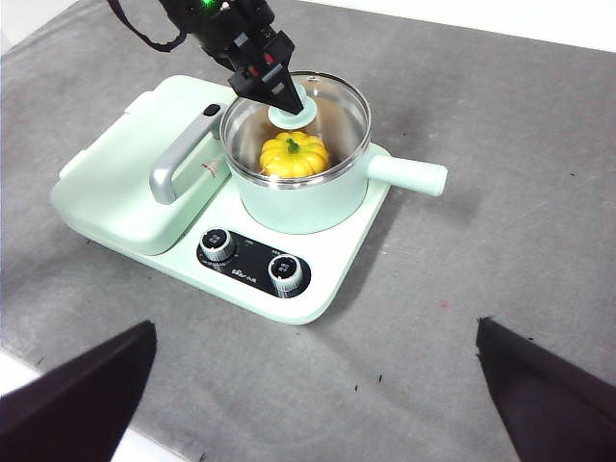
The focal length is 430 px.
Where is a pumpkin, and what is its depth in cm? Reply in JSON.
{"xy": [294, 156], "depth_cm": 48.1}
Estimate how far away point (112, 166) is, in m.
0.514
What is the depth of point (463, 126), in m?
0.626
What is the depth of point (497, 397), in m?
0.110
